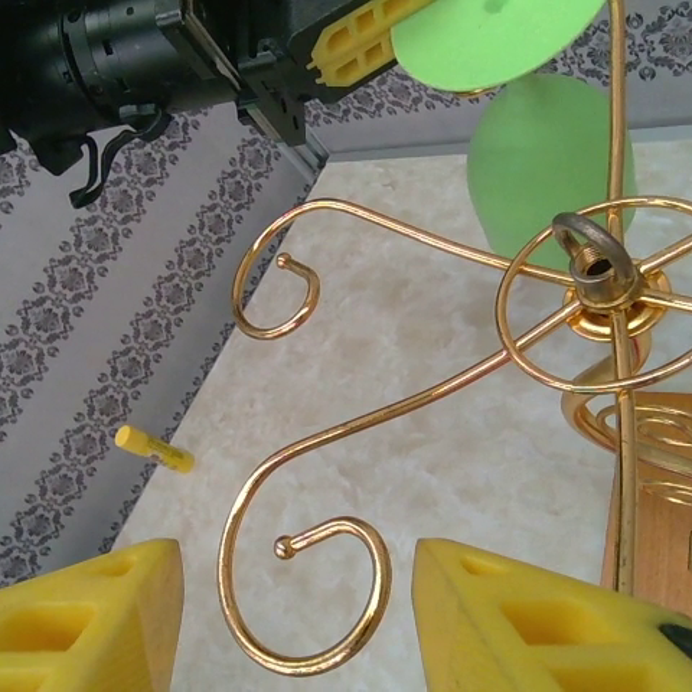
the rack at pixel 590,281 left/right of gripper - right
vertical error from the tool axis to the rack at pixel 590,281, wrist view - 0.03 meters up
